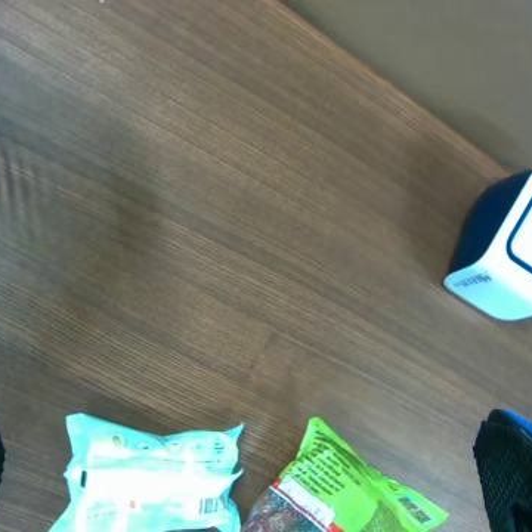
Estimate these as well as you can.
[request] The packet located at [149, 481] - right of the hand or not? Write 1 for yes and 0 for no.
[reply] 0
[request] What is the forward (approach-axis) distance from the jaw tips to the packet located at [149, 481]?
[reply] Around 148 millimetres to go.
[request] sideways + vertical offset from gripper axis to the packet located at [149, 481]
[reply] It's 60 millimetres left and 190 millimetres down in the gripper's frame.
